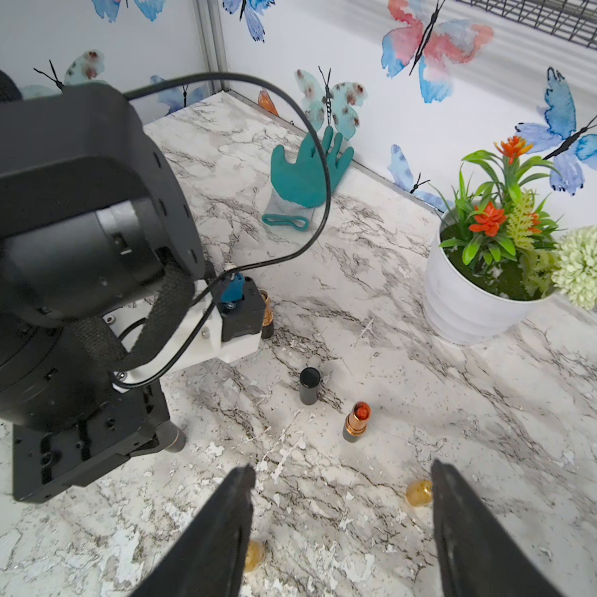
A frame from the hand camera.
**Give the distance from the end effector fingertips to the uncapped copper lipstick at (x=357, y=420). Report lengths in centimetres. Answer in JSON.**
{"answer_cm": 19.1}

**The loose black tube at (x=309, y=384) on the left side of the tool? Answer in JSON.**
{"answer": true}

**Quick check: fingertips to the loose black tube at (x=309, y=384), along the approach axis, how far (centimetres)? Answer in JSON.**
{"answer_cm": 17.9}

